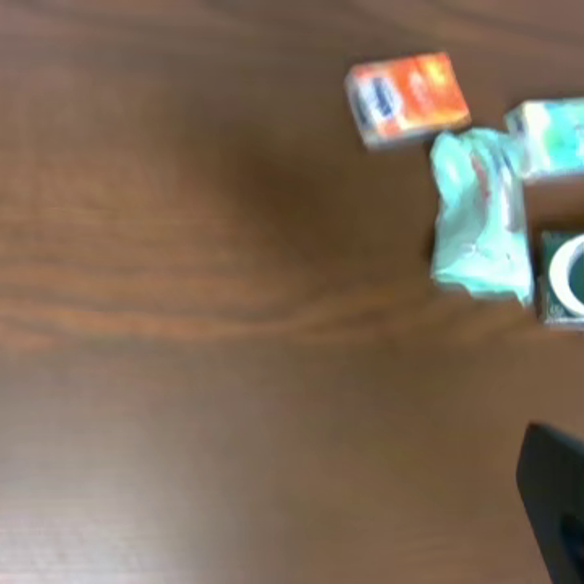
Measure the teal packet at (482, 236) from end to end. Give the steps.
Physical size ≈ 11.9 cm
Edges: (482, 128), (482, 297)
Apparent size = 297 − 128 = 169 px
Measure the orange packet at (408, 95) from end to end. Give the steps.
Physical size ≈ 7.8 cm
Edges: (353, 110), (456, 84)
Apparent size = √((456 − 353)² + (110 − 84)²) = 106 px
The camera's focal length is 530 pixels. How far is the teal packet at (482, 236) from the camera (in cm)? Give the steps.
Depth = focal length × physical size / apparent size = 530 × 11.9 / 169 = 37.3 cm
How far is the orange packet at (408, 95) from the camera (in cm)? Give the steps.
Depth = focal length × physical size / apparent size = 530 × 7.8 / 106 = 39.0 cm
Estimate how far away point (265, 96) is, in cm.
38.1
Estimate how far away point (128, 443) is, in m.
0.33
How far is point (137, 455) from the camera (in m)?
0.33
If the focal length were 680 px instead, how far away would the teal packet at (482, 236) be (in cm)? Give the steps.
Depth = focal length × physical size / apparent size = 680 × 11.9 / 169 = 47.9 cm
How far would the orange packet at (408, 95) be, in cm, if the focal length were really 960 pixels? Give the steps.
Depth = focal length × physical size / apparent size = 960 × 7.8 / 106 = 70.6 cm
